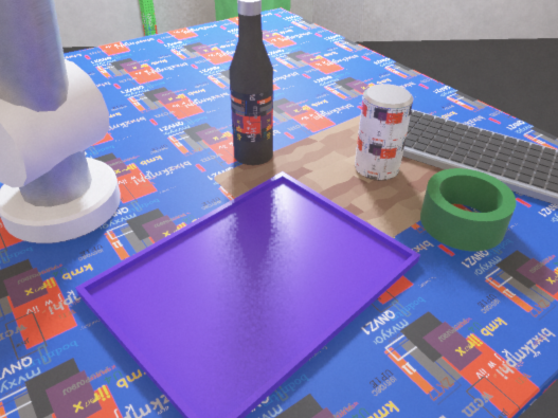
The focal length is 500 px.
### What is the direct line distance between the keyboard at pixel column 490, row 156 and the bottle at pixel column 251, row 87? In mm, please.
367 mm

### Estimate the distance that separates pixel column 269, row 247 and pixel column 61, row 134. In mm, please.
263 mm

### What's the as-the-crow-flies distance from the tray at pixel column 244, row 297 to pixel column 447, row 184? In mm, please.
304 mm

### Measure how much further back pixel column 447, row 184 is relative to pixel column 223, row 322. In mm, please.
130 mm

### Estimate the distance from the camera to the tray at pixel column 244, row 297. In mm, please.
539 mm

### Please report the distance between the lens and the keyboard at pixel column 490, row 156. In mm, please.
731 mm

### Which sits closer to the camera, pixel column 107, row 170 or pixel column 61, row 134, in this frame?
pixel column 61, row 134

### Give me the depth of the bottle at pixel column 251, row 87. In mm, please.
656 mm

